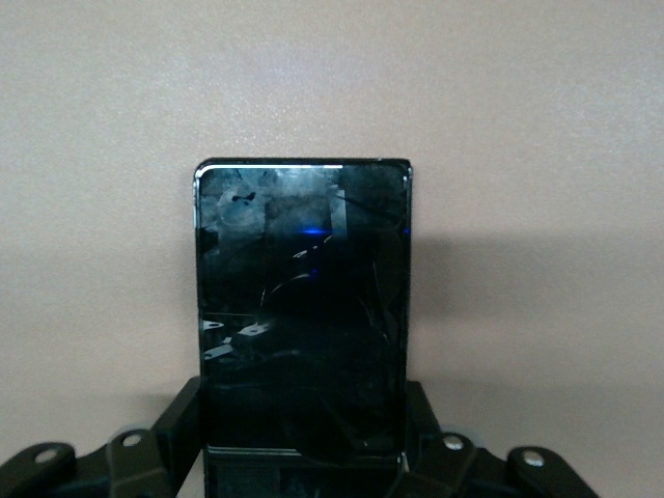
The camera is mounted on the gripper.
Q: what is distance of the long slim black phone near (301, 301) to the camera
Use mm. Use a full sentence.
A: The estimated depth of the long slim black phone near (301, 301) from the camera is 134 millimetres.
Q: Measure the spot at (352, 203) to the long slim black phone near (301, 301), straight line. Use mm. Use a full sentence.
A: The actual distance between the spot at (352, 203) and the long slim black phone near (301, 301) is close to 36 millimetres.
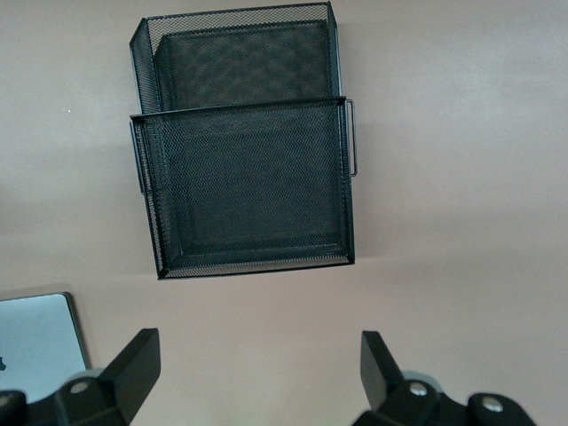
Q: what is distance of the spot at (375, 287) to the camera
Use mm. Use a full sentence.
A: The estimated depth of the spot at (375, 287) from the camera is 587 millimetres.
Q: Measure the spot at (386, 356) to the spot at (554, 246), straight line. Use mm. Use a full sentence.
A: The actual distance between the spot at (386, 356) and the spot at (554, 246) is close to 611 millimetres.
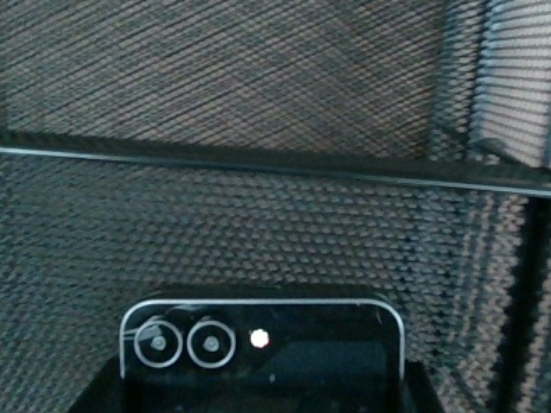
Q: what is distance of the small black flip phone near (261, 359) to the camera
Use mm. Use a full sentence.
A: The estimated depth of the small black flip phone near (261, 359) from the camera is 143 millimetres.
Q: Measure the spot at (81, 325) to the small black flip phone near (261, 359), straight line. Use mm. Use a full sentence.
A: The actual distance between the spot at (81, 325) and the small black flip phone near (261, 359) is close to 172 millimetres.
